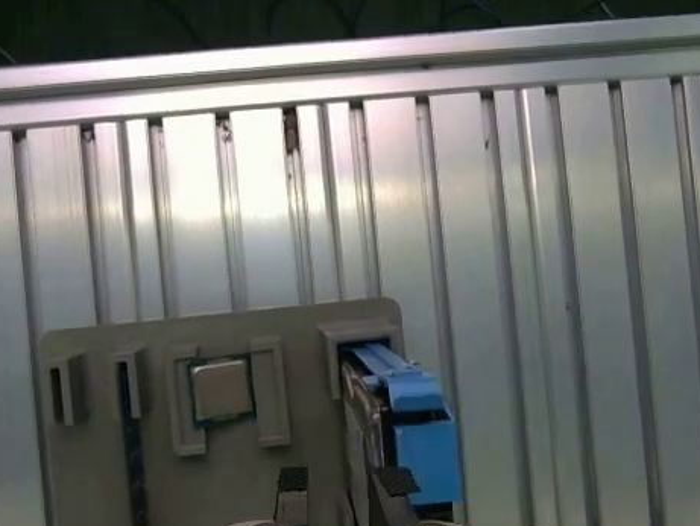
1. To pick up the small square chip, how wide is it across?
Around 3.1 centimetres across.
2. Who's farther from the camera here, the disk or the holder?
The holder lies farther out.
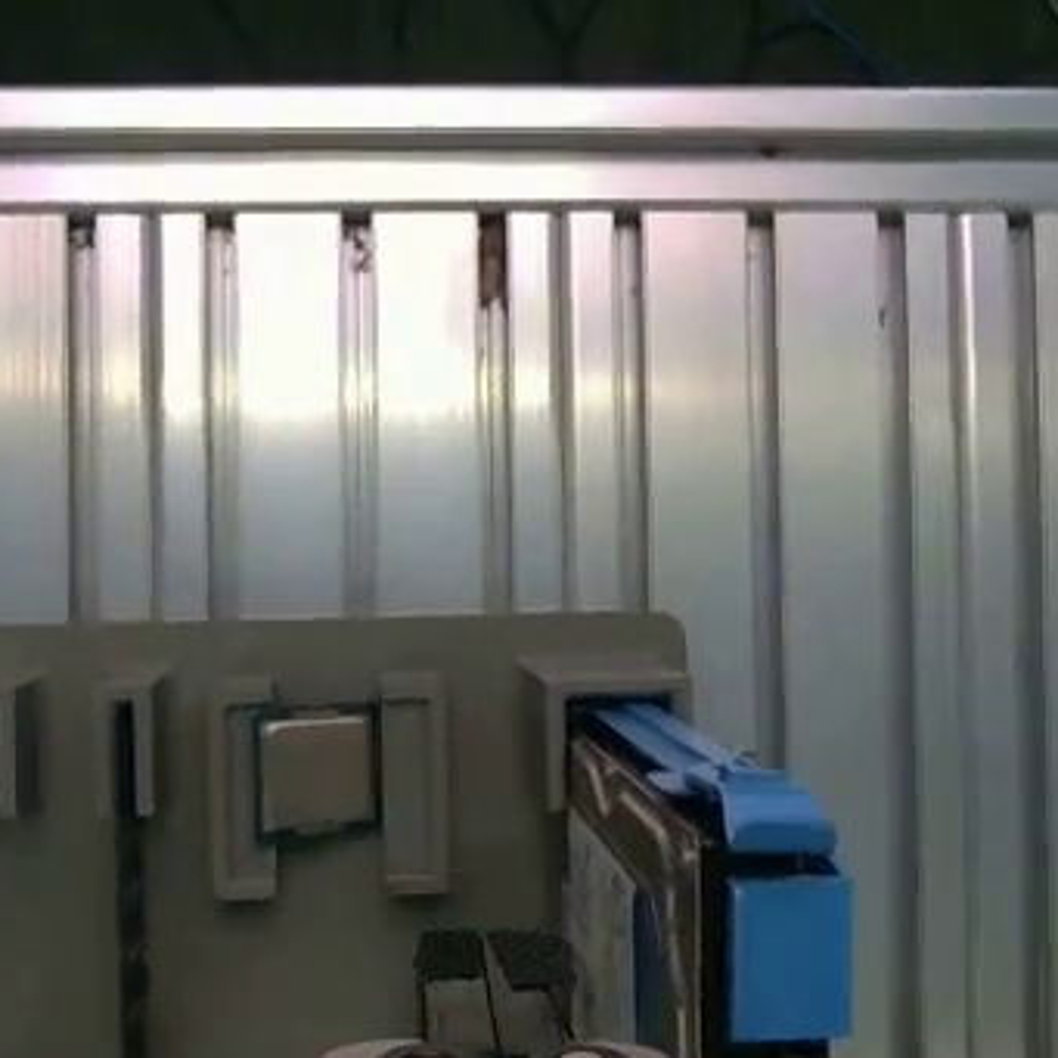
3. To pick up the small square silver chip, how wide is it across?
Around 3.1 centimetres across.
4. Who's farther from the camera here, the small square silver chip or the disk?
The small square silver chip lies farther out.
